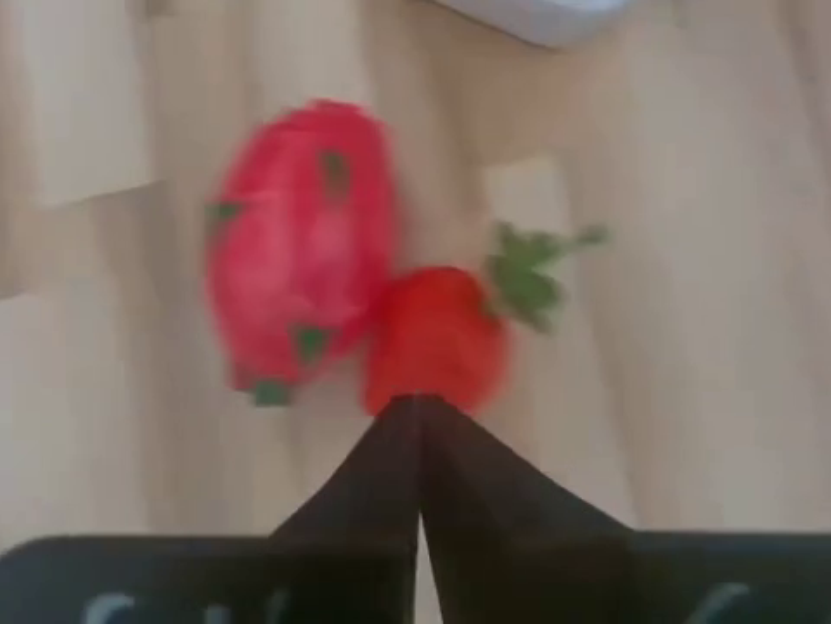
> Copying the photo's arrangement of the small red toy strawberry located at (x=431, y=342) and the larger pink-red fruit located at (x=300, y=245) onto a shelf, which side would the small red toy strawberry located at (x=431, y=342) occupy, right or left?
Right.
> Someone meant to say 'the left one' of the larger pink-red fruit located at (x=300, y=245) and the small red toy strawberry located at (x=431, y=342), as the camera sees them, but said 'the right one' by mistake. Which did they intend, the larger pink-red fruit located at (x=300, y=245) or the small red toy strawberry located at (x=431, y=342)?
The larger pink-red fruit.
